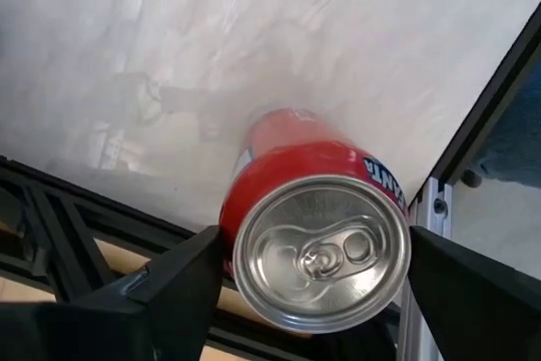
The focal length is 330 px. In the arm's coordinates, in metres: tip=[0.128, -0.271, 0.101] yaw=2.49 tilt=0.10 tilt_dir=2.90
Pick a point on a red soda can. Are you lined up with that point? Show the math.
Red soda can: pixel (317, 252)
Spot straight below the gripper: (304, 240)
Gap right in the image ≈ 0.002 m
Gap up in the image ≈ 0.004 m
Image right, in the arm's axes = (cos(yaw), sin(yaw)) = (cos(2.49), sin(2.49)) = (-0.795, 0.606)
Image up, in the arm's axes = (-sin(yaw), cos(yaw)) = (-0.606, -0.795)
Move = gap right * image right + gap up * image up = 0.002 * (-0.795, 0.606) + 0.004 * (-0.606, -0.795) = (-0.004, -0.002) m
New position = tip + move = (0.128, -0.271) + (-0.004, -0.002) = (0.124, -0.273) m
Distance to move = sqrt((-0.004)^2 + (-0.002)^2) = 0.004 m
Lined up (within 0.02 m)? 0.004 < 0.02, so yes
